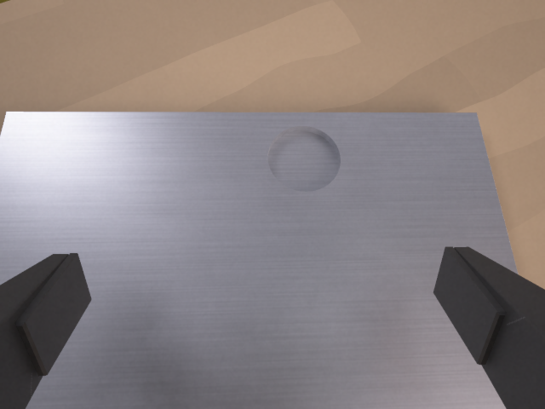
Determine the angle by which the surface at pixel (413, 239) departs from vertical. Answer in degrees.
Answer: about 90°
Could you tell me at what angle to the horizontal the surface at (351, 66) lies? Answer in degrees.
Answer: about 0°
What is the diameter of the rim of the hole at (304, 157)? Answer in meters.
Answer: about 0.03 m
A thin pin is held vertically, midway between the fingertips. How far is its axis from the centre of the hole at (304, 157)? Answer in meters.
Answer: about 0.05 m
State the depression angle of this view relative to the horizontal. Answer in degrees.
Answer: about 70°
